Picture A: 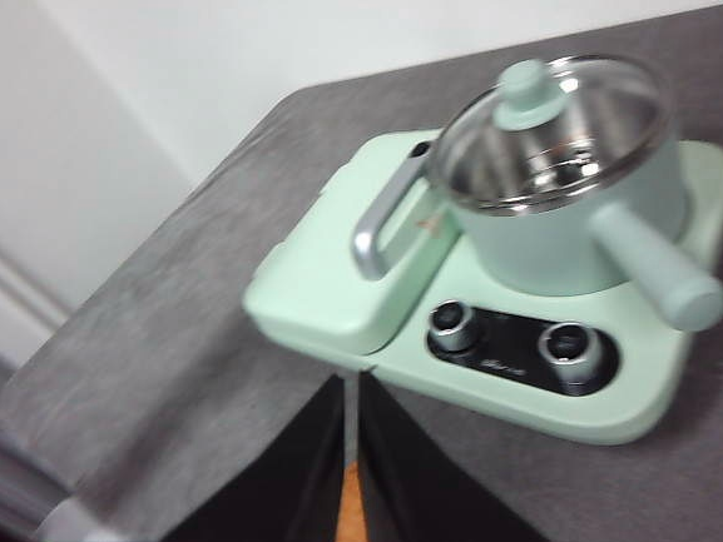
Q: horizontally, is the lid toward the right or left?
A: right
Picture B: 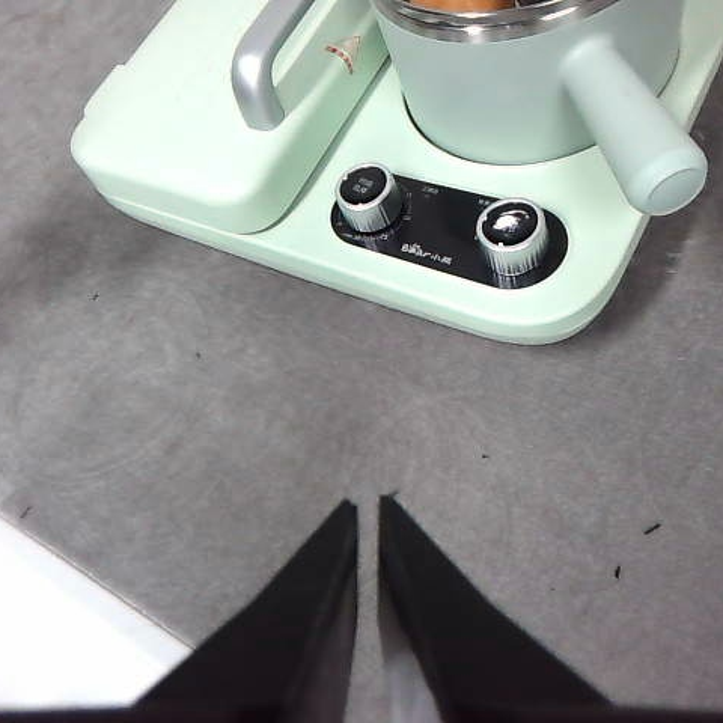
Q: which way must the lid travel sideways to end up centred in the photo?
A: right
